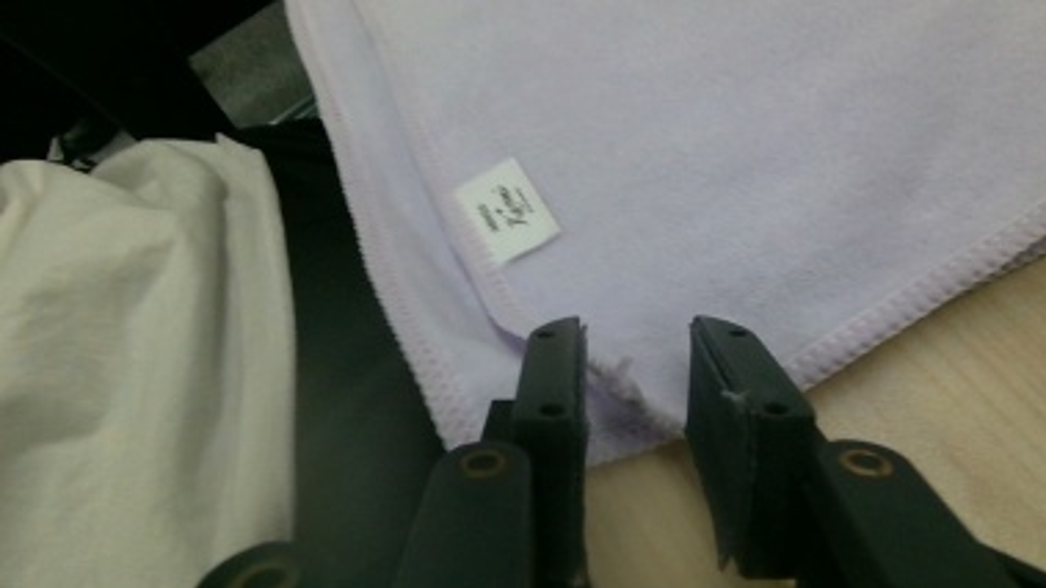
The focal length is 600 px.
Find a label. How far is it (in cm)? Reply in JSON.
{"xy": [506, 208], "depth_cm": 16.4}
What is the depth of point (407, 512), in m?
0.195
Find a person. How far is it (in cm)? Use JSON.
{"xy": [136, 343], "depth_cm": 21.4}
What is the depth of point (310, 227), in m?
0.262
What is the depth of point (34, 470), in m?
0.196
